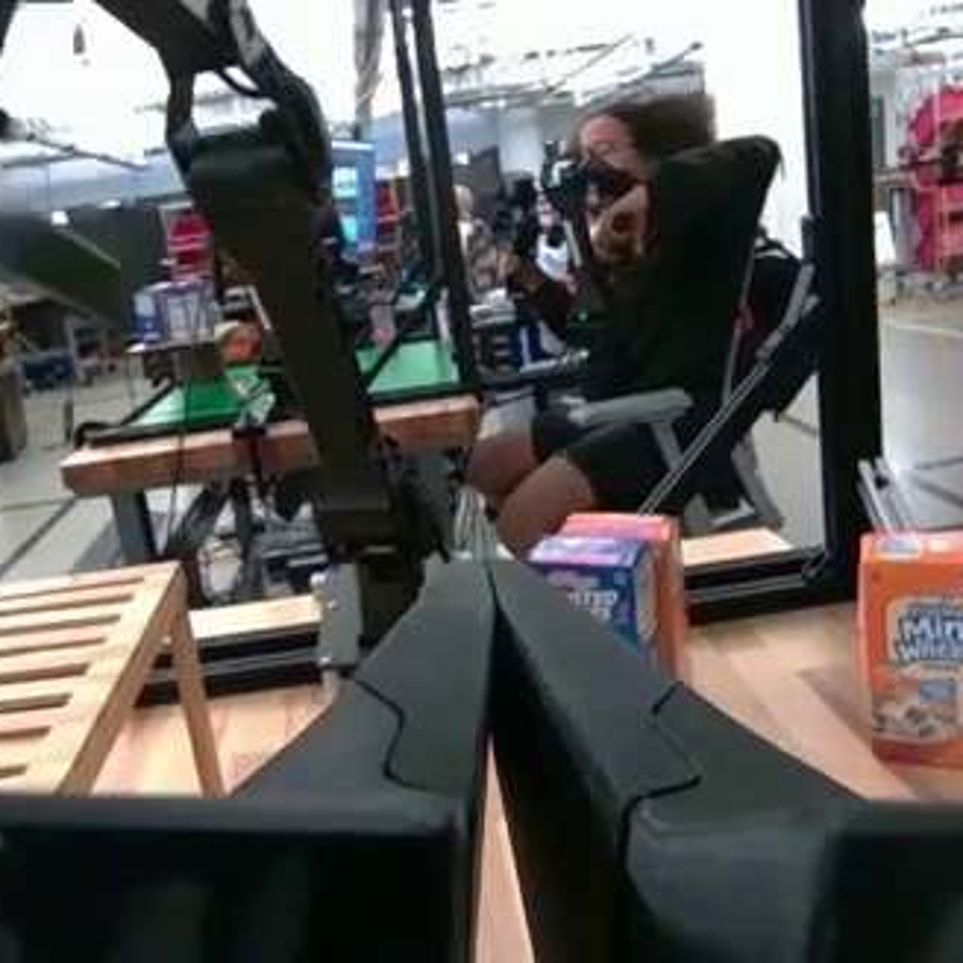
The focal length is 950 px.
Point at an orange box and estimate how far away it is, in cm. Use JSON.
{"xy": [940, 579], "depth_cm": 51.0}
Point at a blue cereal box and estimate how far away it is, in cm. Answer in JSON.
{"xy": [600, 568], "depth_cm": 57.3}
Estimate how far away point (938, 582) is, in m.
0.51
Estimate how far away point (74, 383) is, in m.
5.51
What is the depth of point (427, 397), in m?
1.78
